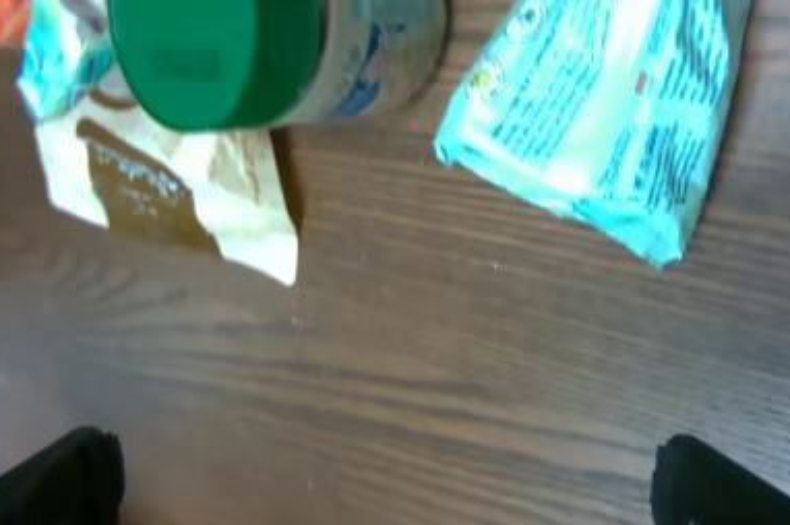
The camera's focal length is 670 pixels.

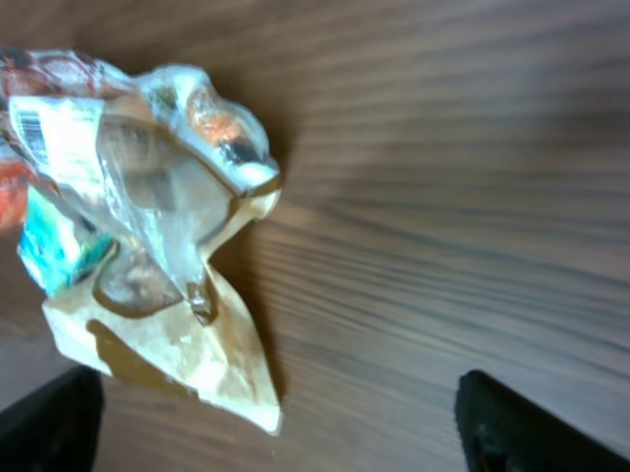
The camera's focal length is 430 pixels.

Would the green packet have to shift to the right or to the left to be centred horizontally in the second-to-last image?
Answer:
left
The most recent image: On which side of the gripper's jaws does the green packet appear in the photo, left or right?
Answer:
left
